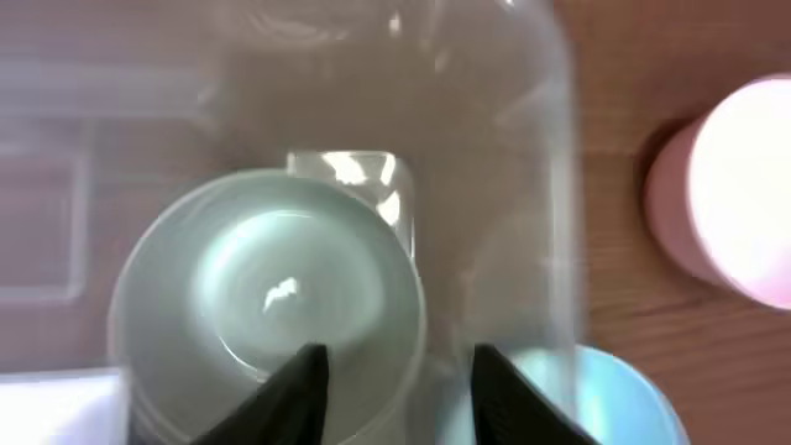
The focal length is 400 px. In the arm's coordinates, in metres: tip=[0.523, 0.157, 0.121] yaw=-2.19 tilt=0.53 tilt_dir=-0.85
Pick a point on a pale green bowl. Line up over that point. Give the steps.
Pale green bowl: pixel (266, 297)
Where the gripper would land: (361, 303)
Gap right in the image ≈ -0.049 m
Gap up in the image ≈ 0.005 m
Image right, in the arm's axes = (cos(yaw), sin(yaw)) = (cos(-2.19), sin(-2.19)) = (-0.580, -0.814)
Image up, in the arm's axes = (-sin(yaw), cos(yaw)) = (0.814, -0.580)
Move = gap right × image right + gap up × image up = -0.049 × (-0.580, -0.814) + 0.005 × (0.814, -0.580) = (0.032, 0.037) m
Goal = tip + move = (0.523, 0.157) + (0.032, 0.037) = (0.555, 0.194) m
Length of the move = √(0.032² + 0.037²) = 0.049 m
Lined up before the move (within 0.02 m)? 0.049 ≥ 0.02, so no
